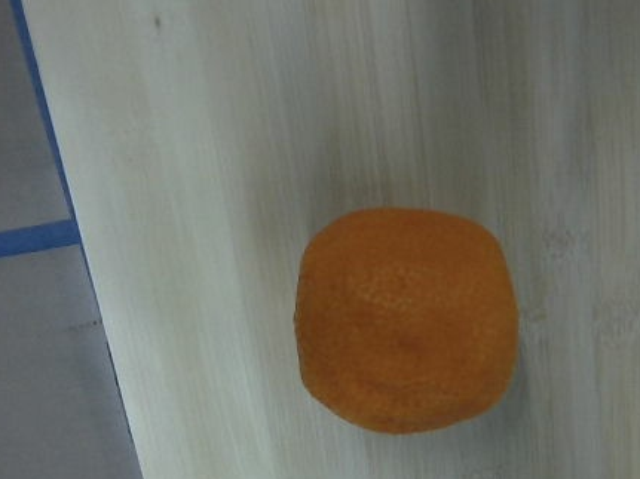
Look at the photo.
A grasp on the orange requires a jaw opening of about 66 millimetres.
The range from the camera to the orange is 192 millimetres.
